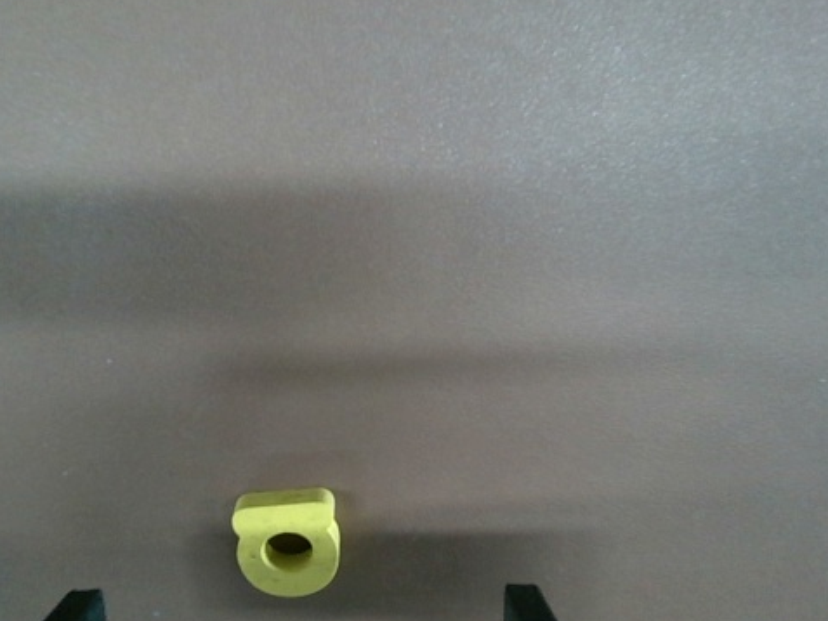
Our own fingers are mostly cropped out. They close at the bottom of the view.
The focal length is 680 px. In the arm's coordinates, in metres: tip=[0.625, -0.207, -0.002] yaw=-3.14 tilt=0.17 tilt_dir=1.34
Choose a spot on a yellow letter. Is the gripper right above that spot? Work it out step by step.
Yellow letter: at (287, 543)
Where the gripper would land: (308, 599)
Offset right in the picture ~ -0.006 m
Offset up in the picture ~ 0.013 m
Picture right, in the arm's axes = (cos(yaw), sin(yaw)) = (cos(-3.14), sin(-3.14)) = (-1.000, -0.002)
Picture up, in the arm's axes = (-sin(yaw), cos(yaw)) = (0.002, -1.000)
Move = offset right * picture right + offset up * picture up = -0.006 * (-1.000, -0.002) + 0.013 * (0.002, -1.000) = (0.006, -0.013) m
Target = tip + move = (0.625, -0.207) + (0.006, -0.013) = (0.631, -0.220) m
Distance to move = sqrt(0.006**2 + (-0.013)**2) = 0.014 m
Lined up (within 0.02 m)? 0.014 < 0.02, so yes
